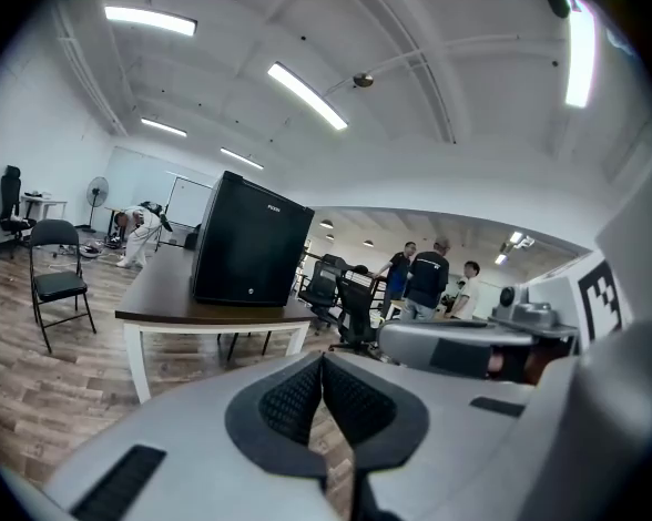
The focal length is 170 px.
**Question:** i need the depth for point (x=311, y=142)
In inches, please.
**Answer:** 156.4

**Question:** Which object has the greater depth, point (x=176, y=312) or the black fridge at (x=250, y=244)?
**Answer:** black fridge at (x=250, y=244)

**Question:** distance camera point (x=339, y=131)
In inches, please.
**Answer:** 128.5

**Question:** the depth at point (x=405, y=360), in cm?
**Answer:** 9.4

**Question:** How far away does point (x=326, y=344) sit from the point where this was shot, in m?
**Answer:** 2.078

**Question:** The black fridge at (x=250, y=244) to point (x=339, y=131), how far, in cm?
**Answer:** 393.1

